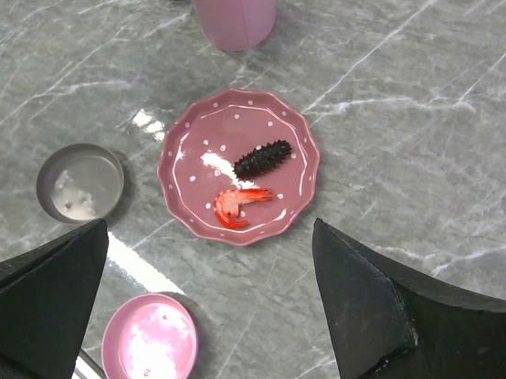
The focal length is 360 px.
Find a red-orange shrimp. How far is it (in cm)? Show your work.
Location: (237, 205)
Opposite edges: (220, 221), (252, 188)
Size in the image = √((252 - 220)² + (221 - 188)²) = 46 px
True size ≈ 5.4 cm
Depth = focal length × true size / size in the image = 360 × 5.4 / 46 = 42.3 cm
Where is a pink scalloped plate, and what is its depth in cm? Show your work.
Location: (185, 170)
Opposite edges: (161, 154), (316, 179)
Size in the image = √((316 - 161)² + (179 - 154)²) = 157 px
True size ≈ 19.3 cm
Depth = focal length × true size / size in the image = 360 × 19.3 / 157 = 44.3 cm
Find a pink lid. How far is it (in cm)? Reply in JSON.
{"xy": [148, 346], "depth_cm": 41.8}
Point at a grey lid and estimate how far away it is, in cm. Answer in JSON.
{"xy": [79, 182], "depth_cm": 48.5}
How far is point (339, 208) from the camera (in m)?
0.42
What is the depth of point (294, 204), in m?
0.42
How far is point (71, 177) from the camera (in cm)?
48.6
